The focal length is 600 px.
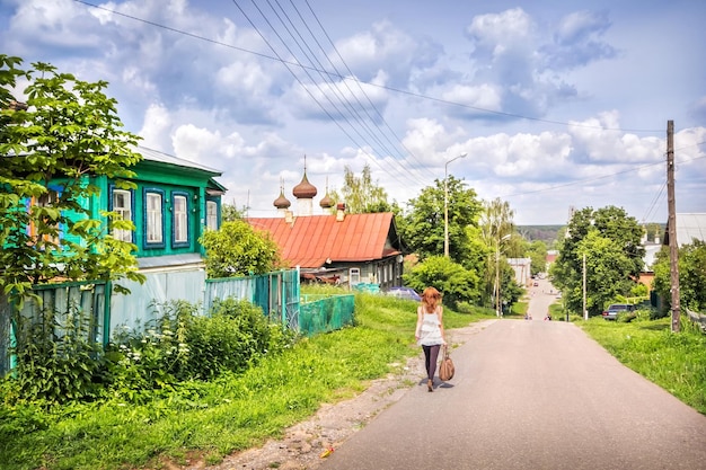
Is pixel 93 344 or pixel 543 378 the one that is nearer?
pixel 93 344

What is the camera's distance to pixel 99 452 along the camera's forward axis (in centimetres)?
620

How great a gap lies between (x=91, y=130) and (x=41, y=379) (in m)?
3.58

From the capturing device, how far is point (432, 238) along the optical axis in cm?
4488

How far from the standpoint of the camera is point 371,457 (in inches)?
255

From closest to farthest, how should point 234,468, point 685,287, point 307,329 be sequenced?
point 234,468, point 307,329, point 685,287

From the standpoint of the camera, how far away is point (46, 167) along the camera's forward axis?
8.43 metres

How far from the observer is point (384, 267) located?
4422 centimetres

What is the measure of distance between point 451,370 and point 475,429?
2.89 meters

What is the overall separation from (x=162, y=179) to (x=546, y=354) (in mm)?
12610

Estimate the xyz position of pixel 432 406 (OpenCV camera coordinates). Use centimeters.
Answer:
(119, 258, 906)

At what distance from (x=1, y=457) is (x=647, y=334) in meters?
21.0

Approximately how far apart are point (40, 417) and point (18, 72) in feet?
14.0

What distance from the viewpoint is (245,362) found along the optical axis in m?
11.2

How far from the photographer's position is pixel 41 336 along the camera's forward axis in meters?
7.73

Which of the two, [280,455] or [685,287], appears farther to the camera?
[685,287]

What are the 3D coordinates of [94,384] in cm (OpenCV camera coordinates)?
(-345, 200, 804)

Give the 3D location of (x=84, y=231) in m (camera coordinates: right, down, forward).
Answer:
(-3.75, -0.05, 8.41)

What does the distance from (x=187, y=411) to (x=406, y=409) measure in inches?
122

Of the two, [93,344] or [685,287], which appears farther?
[685,287]

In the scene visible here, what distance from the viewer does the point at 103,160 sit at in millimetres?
8961

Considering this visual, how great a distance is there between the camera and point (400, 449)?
675 cm

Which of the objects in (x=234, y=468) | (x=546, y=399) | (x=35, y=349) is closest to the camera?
(x=234, y=468)
